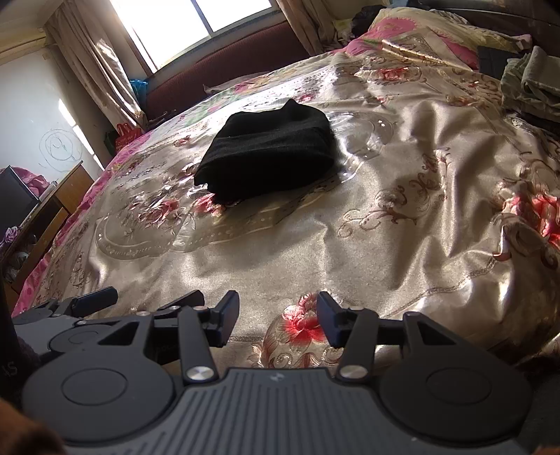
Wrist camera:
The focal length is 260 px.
- How far back from the lens is pixel (102, 224) in mm? Number only.
= 567
- What's the range from the camera to pixel (195, 181) in mm? Number only.
= 387
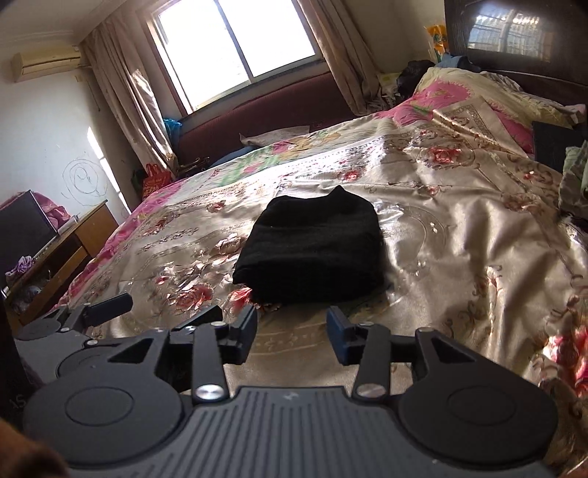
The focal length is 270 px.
- How far back from the lens is pixel (325, 278) in mm? Number only.
= 350
- What's the range from the camera to pixel (129, 282) in mm? Number only.
= 609
